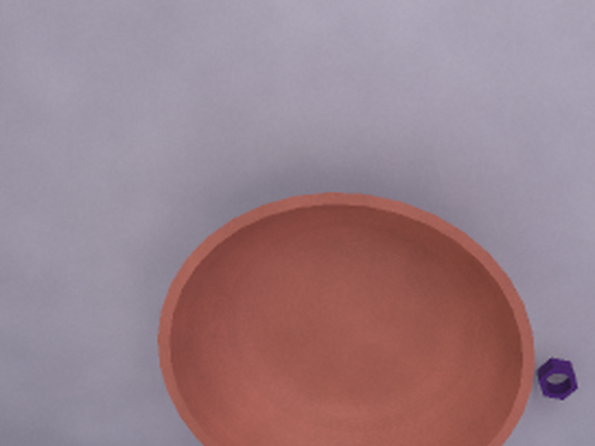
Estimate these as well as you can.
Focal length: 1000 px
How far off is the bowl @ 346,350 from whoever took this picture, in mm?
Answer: It's about 269 mm away.
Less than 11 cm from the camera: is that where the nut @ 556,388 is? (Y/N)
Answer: N
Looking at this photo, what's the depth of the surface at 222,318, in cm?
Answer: That's 26.5 cm.
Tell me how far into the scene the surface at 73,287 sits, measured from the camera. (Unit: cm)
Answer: Estimated at 27.6 cm.
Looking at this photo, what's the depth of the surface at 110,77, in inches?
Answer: Estimated at 9.7 in.
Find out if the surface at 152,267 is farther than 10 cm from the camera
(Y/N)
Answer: Y
